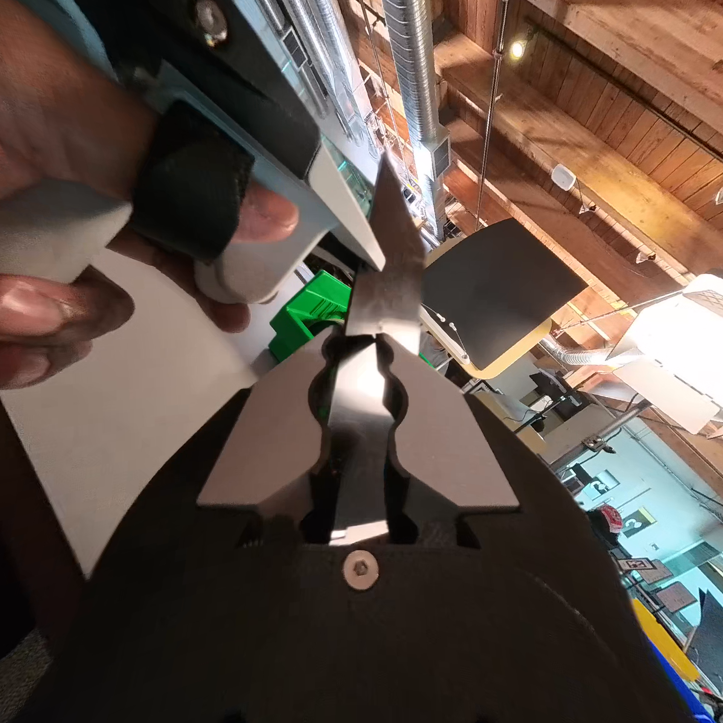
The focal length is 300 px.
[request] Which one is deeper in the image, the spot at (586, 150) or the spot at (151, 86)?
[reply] the spot at (586, 150)
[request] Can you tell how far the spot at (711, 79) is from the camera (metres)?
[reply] 1.7 m
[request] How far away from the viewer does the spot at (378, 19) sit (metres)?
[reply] 4.0 m
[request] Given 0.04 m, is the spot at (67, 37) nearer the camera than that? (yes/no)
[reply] no
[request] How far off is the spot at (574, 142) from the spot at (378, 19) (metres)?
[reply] 3.2 m
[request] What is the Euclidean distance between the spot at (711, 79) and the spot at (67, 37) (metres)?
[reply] 3.1 m
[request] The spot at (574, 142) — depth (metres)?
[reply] 3.0 m
